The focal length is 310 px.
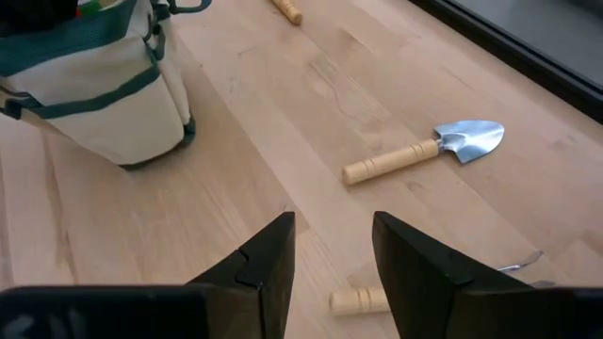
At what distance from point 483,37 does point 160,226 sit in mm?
415

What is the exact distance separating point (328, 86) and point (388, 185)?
0.141 metres

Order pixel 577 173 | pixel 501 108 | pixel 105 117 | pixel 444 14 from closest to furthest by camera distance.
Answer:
pixel 105 117, pixel 577 173, pixel 501 108, pixel 444 14

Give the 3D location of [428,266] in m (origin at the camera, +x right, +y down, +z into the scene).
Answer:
(0.028, 0.021, 0.066)

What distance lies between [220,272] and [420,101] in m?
0.319

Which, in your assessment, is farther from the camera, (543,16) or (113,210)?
(543,16)

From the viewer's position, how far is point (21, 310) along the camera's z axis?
0.035 meters

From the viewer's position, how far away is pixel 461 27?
0.381 meters

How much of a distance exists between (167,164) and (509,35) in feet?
1.339

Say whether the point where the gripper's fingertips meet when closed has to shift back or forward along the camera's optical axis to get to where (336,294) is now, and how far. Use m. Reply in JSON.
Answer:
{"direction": "forward", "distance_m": 0.112}

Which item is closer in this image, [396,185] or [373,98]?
[396,185]

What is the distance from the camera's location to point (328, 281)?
9.39 inches

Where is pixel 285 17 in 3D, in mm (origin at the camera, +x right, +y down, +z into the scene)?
(-25, -218, 428)

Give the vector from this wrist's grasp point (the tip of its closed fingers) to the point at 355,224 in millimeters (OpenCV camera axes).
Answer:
(35, 27, 152)

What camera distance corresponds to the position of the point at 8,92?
0.683ft

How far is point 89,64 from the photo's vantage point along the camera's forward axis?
0.204 m

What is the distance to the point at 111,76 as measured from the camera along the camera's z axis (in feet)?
0.710

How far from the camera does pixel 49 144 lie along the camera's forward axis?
1.087 ft

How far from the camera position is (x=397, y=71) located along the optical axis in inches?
14.03

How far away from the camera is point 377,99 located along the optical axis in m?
0.335

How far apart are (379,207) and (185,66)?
0.977ft

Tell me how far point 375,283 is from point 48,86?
10.76 inches

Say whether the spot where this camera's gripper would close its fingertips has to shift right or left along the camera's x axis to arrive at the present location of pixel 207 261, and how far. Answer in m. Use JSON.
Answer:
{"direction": "left", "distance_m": 0.090}

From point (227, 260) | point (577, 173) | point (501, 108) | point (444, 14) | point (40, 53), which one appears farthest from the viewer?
point (444, 14)

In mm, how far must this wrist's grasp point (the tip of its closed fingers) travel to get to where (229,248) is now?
172

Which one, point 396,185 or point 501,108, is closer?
point 396,185

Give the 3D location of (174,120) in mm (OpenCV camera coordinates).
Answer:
(-117, -47, 277)
